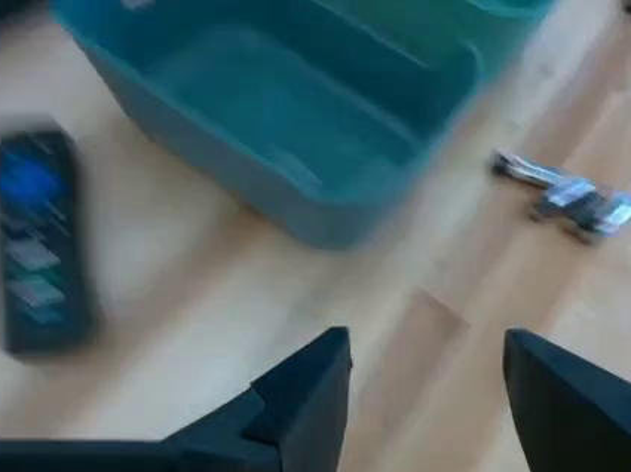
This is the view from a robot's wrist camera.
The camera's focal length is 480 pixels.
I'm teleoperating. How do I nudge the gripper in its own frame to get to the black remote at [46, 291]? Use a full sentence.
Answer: The TCP reaches the black remote at [46, 291] after a tool-frame translation of 6.9 inches left, 1.3 inches down and 4.6 inches forward.
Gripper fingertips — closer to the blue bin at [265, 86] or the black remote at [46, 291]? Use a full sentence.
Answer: Of the blue bin at [265, 86] and the black remote at [46, 291], the fingers are closer to the black remote.
